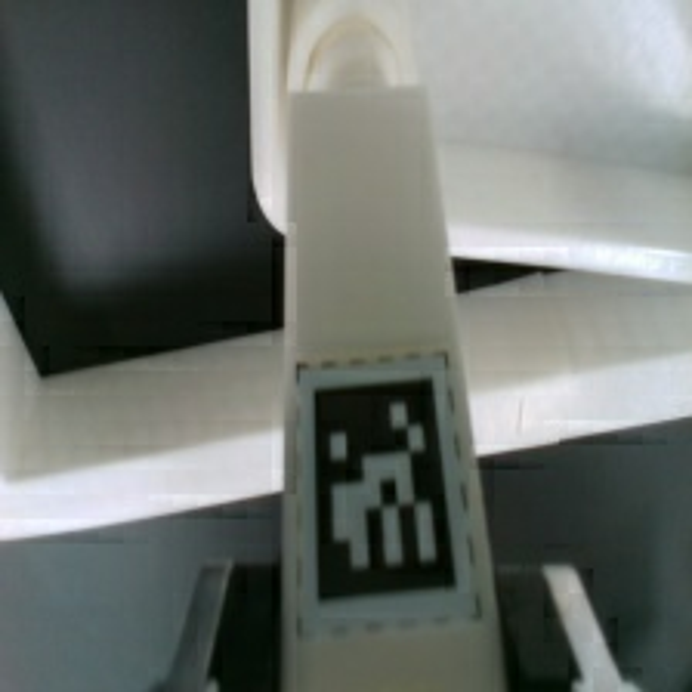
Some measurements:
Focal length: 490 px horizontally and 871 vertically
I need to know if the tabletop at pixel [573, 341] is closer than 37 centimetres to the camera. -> yes
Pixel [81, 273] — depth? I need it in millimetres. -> About 180 millimetres.
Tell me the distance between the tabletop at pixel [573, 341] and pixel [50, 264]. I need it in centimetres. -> Roughly 18.9 centimetres.
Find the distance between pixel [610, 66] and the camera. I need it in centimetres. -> Estimated at 15.3 centimetres.
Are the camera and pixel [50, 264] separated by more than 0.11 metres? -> yes
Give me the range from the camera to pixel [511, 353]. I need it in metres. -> It's 0.177 metres away.
